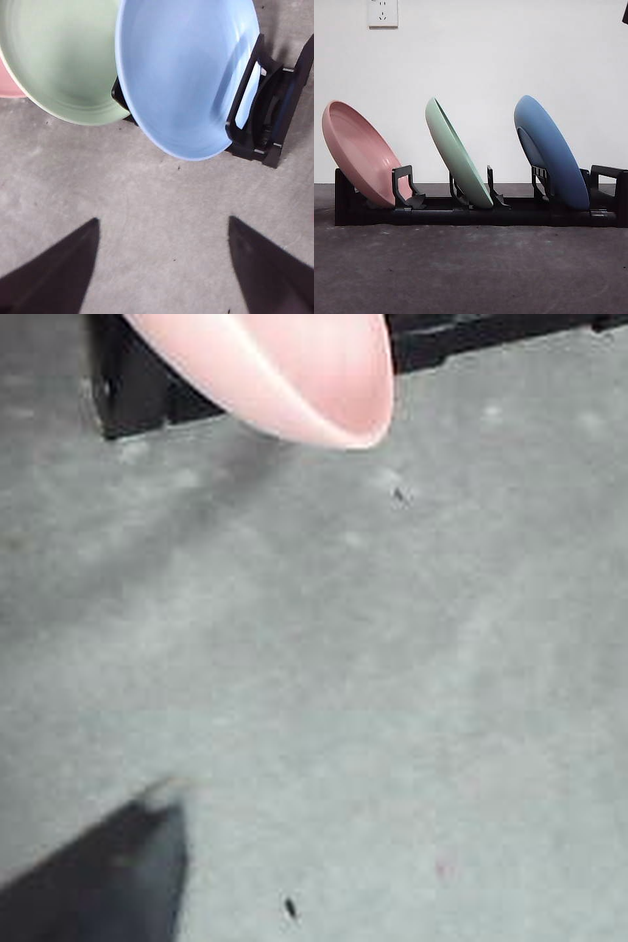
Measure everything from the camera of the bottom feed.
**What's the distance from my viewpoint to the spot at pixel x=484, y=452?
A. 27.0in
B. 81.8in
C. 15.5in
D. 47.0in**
C

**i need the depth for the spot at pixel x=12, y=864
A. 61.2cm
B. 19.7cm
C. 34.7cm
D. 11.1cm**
C

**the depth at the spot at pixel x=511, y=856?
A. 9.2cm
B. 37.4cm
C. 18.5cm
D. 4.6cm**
B

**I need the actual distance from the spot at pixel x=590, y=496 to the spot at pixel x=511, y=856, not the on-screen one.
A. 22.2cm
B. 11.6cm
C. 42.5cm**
B

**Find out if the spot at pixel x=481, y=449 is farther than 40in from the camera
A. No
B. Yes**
A

